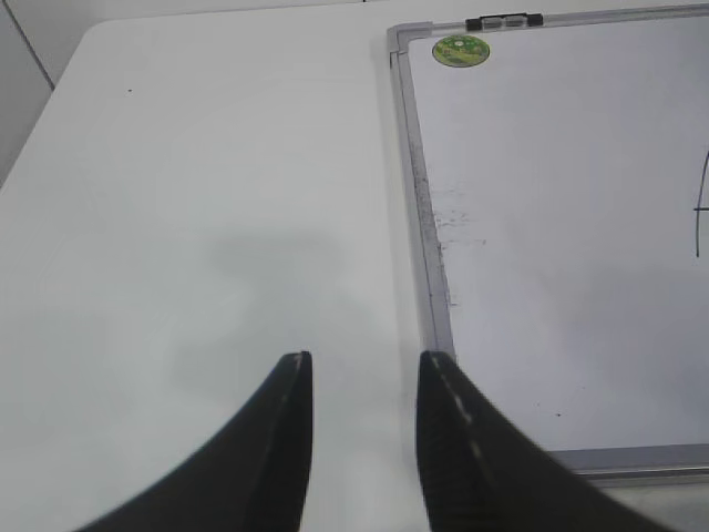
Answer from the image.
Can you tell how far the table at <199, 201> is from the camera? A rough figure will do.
Relative to the camera, the table at <199, 201> sits at a depth of 18 inches.
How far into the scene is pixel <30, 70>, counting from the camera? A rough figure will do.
The depth at pixel <30, 70> is 25 inches.
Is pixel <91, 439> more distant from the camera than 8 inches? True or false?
true
